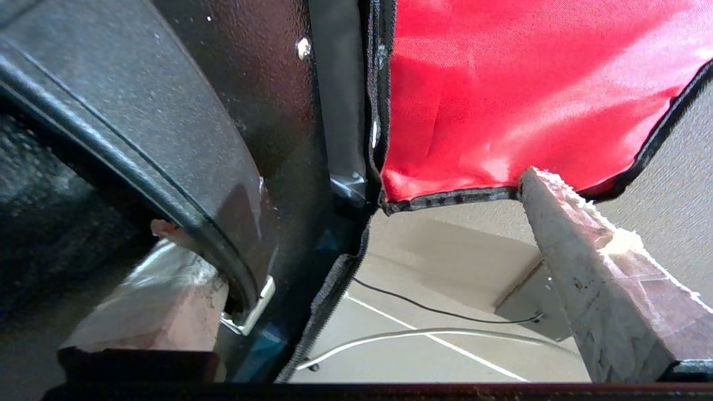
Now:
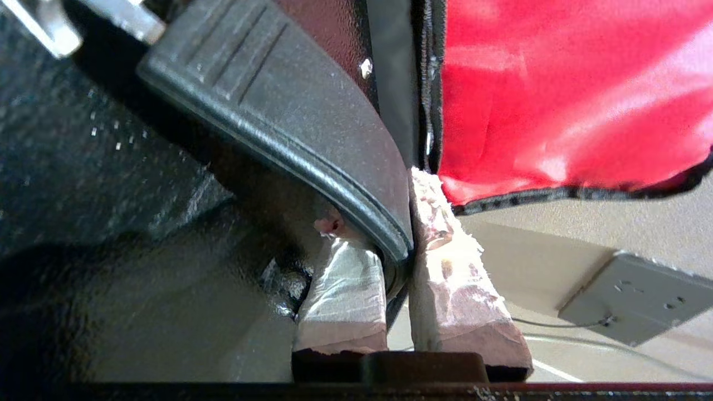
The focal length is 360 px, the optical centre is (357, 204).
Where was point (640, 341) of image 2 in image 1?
[565, 337]
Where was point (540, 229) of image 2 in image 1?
[484, 228]
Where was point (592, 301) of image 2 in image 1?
[524, 298]
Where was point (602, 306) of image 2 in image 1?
[534, 304]
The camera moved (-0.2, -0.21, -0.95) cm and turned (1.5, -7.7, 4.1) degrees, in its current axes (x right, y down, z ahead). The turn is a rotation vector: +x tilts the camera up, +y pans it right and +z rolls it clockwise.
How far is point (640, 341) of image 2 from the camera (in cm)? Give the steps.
Same point in image 1: (565, 337)
Lens distortion: small
Corrected for the turn = (565, 337) rotated by (-1.5, 7.7, -4.1) degrees = (649, 343)
Disparity in x = 649 − 640 = 9 px, too small to triangulate
Depth ≈ 45.8 cm
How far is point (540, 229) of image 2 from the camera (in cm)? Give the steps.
Same point in image 1: (484, 228)
Lens distortion: small
Corrected for the turn = (484, 228) rotated by (-1.5, 7.7, -4.1) degrees = (544, 228)
Disparity in x = 544 − 540 = 4 px, too small to triangulate
Depth ≈ 39.0 cm
